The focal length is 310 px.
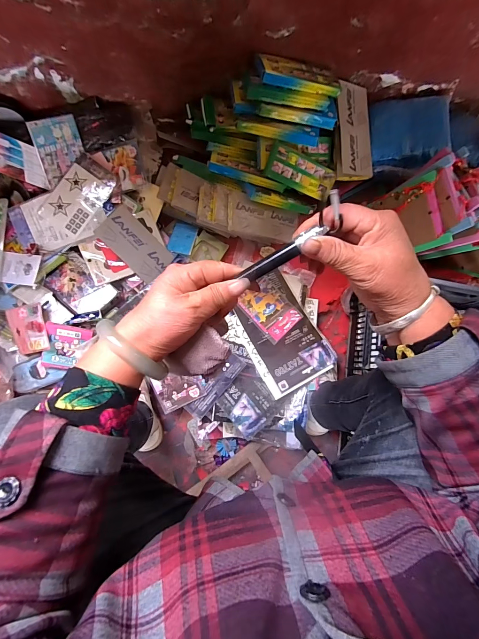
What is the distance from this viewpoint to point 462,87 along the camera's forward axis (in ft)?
2.613

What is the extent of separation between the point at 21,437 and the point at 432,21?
0.947 m

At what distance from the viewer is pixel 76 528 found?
0.229 m

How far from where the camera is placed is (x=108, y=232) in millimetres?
672

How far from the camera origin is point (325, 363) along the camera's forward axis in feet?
2.334

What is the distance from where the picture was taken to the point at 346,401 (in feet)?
1.788

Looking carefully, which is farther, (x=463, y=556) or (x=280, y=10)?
(x=280, y=10)

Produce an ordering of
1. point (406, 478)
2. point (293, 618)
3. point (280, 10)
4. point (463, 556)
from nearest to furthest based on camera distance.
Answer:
point (293, 618) < point (463, 556) < point (406, 478) < point (280, 10)

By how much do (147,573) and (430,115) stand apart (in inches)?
40.83

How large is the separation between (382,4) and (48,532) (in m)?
0.894

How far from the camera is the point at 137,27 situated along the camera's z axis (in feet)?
1.830

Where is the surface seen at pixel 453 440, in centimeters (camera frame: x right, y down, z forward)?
(19.0, 10.8, 27.4)

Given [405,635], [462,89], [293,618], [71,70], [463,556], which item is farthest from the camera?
[462,89]

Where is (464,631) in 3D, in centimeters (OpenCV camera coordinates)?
(11.3, 15.6, 15.4)

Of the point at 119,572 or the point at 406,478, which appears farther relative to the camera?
the point at 406,478

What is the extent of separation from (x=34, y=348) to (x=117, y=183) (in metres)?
0.404

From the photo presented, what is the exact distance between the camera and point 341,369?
0.797 meters

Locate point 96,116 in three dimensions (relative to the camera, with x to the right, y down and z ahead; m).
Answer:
(-0.321, -0.455, 0.691)

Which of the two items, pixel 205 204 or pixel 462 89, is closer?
pixel 205 204

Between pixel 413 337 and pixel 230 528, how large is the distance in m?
0.218

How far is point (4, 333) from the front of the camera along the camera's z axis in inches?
26.70

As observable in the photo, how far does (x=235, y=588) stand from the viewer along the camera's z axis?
0.194 m

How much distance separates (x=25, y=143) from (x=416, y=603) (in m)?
0.919
